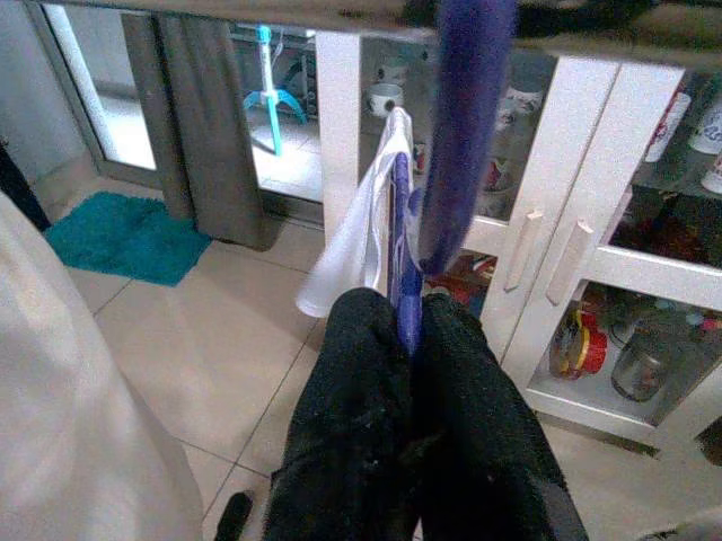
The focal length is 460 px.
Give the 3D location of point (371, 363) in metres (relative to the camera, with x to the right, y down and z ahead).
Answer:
(0.001, 0.015, 0.068)

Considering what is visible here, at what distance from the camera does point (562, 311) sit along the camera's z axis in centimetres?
70.3

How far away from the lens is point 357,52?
1.846 ft

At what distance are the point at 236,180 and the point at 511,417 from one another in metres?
1.09

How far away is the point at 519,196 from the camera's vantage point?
589 mm

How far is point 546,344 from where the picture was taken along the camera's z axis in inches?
30.14

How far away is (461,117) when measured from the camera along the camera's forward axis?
61mm

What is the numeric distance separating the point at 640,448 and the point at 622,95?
0.74 meters

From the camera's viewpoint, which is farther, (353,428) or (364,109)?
(364,109)

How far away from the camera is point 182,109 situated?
955mm

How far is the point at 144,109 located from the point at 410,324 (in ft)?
3.52

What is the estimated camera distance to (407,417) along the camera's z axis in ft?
0.21

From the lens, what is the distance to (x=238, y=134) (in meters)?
1.00

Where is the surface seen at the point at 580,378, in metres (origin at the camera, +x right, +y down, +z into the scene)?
(0.417, 0.217, 0.872)

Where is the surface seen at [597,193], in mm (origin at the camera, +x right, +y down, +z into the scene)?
(282, -87, 548)

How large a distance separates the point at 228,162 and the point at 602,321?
2.769 ft

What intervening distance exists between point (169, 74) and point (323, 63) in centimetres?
49.1

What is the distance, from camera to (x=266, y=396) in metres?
0.95

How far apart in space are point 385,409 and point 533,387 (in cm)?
90.7

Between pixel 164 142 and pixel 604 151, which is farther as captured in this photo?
pixel 164 142

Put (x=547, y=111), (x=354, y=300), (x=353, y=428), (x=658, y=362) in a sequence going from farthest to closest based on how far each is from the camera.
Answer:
(x=658, y=362) > (x=547, y=111) > (x=354, y=300) > (x=353, y=428)

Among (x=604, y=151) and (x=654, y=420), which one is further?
(x=654, y=420)

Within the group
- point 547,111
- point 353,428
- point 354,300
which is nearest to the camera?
point 353,428
